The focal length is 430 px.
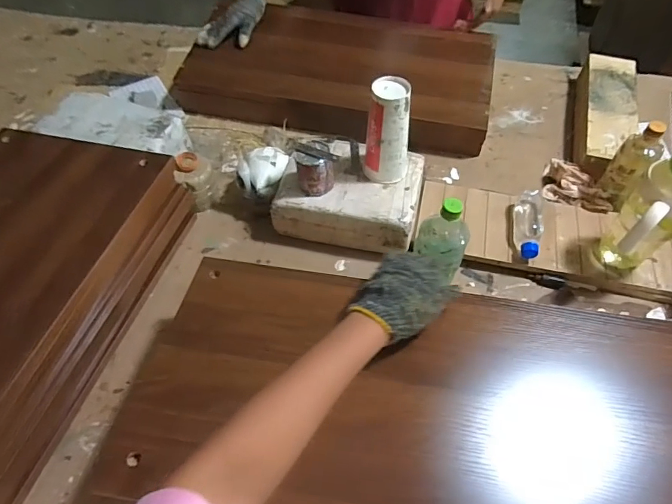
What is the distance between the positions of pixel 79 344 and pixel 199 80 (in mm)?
668

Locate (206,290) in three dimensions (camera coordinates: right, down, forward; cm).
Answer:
(-17.9, 5.5, 60.5)

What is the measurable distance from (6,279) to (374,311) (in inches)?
19.28

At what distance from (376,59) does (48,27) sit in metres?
0.91

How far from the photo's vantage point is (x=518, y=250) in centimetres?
79.7

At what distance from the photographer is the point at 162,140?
899 mm

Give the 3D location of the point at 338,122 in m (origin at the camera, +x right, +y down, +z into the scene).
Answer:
(0.008, -0.309, 1.055)

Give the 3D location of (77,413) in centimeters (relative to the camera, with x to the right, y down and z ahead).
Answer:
(-38.5, 24.3, 64.7)

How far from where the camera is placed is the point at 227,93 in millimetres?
1035

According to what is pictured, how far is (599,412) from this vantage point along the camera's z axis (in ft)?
1.65

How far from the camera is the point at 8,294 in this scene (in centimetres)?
57.6

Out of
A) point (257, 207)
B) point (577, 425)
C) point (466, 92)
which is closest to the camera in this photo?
point (577, 425)

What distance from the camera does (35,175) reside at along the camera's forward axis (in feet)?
2.36

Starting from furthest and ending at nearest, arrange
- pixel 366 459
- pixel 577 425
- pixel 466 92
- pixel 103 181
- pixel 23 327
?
pixel 466 92 → pixel 103 181 → pixel 23 327 → pixel 577 425 → pixel 366 459

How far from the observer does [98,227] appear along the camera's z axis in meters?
0.66

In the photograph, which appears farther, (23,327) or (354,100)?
(354,100)

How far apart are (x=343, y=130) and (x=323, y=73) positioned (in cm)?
14.1

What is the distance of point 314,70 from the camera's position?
106.6cm

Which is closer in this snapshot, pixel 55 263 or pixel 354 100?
pixel 55 263

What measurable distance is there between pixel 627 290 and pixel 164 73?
3.873 ft

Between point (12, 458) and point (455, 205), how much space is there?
26.28 inches

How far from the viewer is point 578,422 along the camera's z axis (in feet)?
1.65
